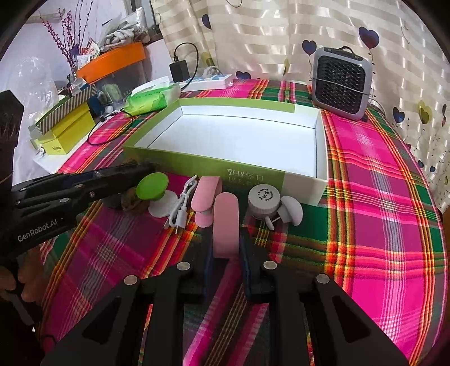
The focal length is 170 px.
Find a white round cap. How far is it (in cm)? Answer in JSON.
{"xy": [263, 196], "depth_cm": 14.1}
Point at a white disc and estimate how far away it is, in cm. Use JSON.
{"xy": [161, 207], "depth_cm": 16.4}
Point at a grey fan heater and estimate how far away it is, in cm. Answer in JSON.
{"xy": [341, 74], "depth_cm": 20.3}
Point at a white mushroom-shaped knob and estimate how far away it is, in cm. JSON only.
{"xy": [289, 211], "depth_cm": 12.5}
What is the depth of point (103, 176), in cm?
12.3
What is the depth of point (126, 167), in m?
0.155
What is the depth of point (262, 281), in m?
0.070
